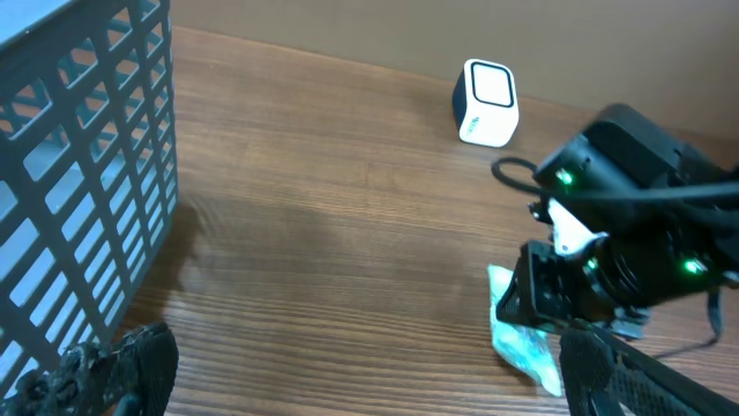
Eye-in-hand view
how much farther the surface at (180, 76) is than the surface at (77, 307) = 13.2 inches
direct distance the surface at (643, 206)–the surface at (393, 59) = 22.5 inches
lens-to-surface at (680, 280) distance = 8.6 inches
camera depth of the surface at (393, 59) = 27.6 inches
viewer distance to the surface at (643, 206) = 8.6 inches
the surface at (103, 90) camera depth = 8.1 inches
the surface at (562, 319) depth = 11.4 inches
